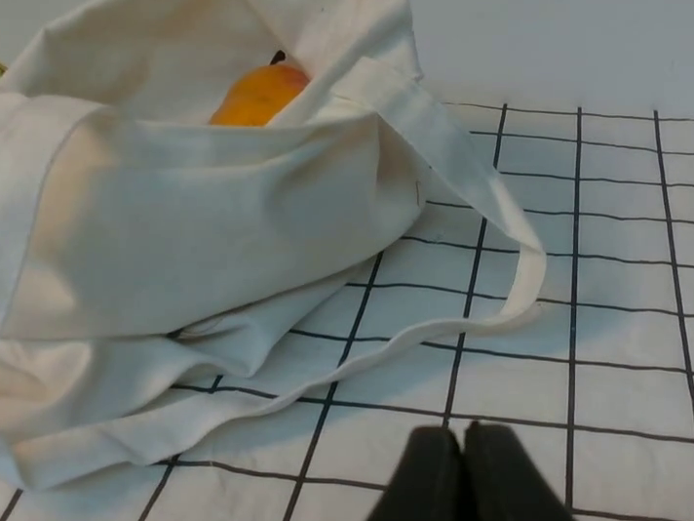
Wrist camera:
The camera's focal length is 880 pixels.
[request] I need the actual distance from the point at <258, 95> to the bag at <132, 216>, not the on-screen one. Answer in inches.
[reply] around 4.7in
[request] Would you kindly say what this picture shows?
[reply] The picture shows a pale cloth bag with an orange, fruit-like item inside, resting on a white surface with a dark grid pattern.
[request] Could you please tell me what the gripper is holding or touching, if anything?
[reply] The gripper doesn't appear to be holding or touching anything.
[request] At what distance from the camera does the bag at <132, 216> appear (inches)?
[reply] around 12.6in
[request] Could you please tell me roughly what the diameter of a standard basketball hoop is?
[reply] A standard basketball hoop is about 46 centimetres (18 inches) in diameter.
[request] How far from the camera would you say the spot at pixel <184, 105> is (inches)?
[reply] around 18.8in
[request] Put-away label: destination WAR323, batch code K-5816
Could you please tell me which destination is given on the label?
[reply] The destination on the label is WAR323.
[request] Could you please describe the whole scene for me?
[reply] A pale cloth bag with a long strap lies on a white surface marked with a grid of dark lines, and a rounded orange item with a dark stem shows in its opening. A plain pale background is behind it, and the dark tips of a gripper are visible at the bottom edge.
